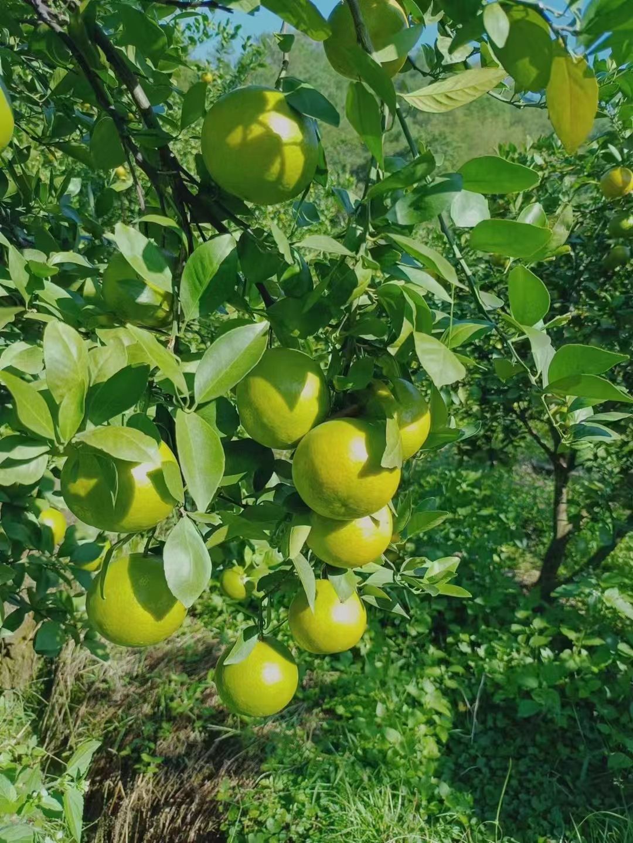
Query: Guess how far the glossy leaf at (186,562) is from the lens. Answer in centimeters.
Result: 53.8 centimeters.
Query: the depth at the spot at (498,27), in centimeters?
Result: 44.5 centimeters.
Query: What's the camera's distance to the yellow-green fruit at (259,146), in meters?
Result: 0.546 meters.
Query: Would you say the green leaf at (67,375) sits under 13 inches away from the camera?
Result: No.
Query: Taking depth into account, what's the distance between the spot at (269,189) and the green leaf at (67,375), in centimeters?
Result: 18.6 centimeters.
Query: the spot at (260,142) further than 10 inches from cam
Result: Yes.
